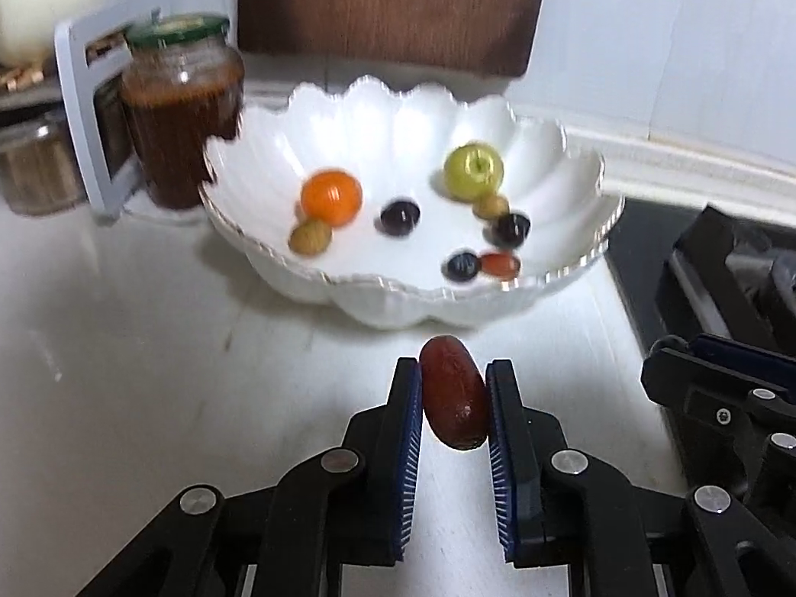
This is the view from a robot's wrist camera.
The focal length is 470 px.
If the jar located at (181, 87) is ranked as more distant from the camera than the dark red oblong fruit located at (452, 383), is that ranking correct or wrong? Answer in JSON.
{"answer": "correct"}
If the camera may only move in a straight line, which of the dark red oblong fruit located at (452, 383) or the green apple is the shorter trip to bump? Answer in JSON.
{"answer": "the dark red oblong fruit"}
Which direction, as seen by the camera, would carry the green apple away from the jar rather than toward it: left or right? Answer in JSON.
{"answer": "right"}
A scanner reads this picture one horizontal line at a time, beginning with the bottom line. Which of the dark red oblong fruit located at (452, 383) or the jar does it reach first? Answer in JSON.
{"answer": "the dark red oblong fruit"}
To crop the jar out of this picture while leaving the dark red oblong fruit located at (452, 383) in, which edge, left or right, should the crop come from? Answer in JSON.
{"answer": "left"}
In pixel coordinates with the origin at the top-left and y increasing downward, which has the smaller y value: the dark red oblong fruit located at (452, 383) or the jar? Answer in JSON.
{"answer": "the jar"}
